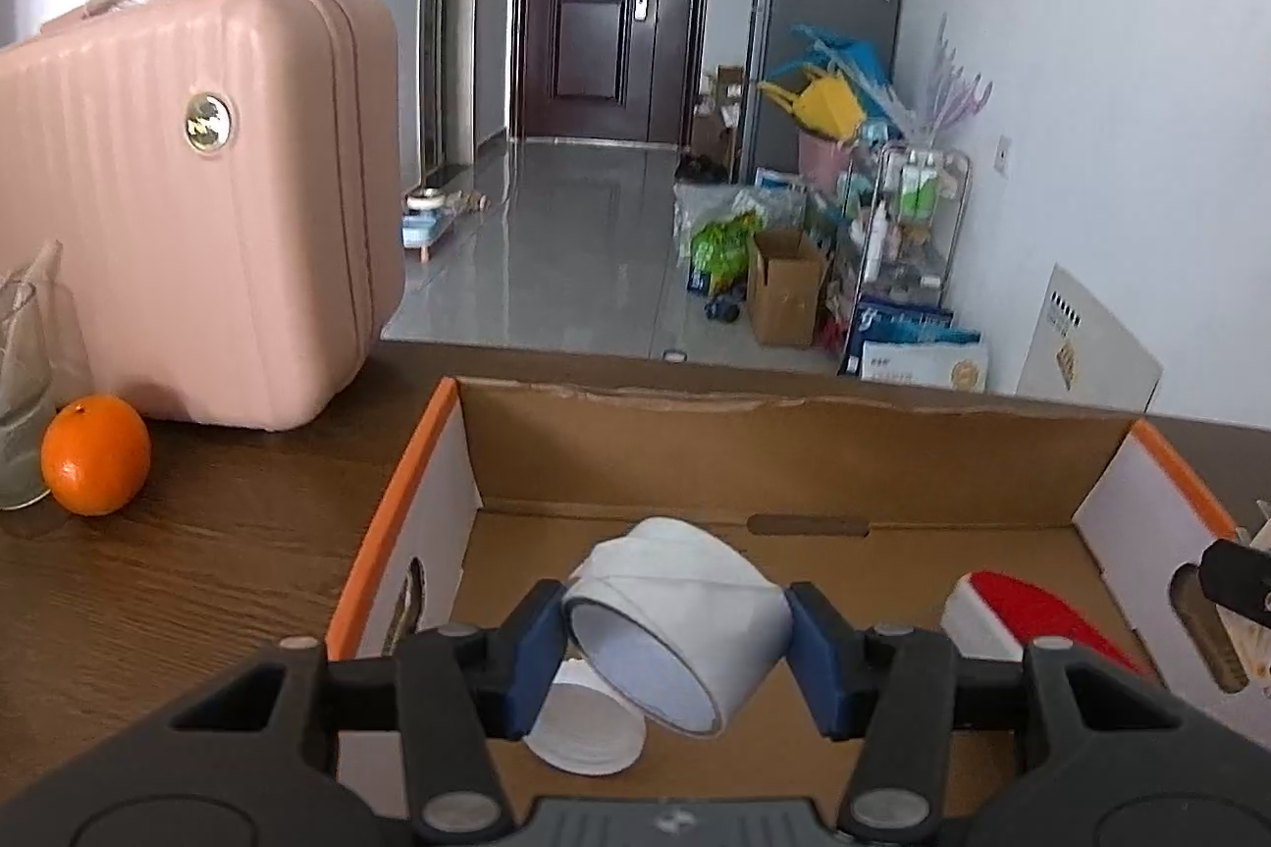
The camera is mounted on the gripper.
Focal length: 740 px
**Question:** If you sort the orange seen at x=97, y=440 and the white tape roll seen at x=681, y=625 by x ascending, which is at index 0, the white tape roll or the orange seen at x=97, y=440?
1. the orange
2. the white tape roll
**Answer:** 1.

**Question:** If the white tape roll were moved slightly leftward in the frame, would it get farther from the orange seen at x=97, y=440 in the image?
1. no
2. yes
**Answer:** 1.

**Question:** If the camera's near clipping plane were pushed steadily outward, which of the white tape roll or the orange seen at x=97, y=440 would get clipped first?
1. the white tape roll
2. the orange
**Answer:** 1.

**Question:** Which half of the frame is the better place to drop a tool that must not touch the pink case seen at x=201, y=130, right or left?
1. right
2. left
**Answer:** 1.

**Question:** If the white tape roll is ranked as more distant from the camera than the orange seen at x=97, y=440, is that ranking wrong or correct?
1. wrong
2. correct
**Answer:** 1.

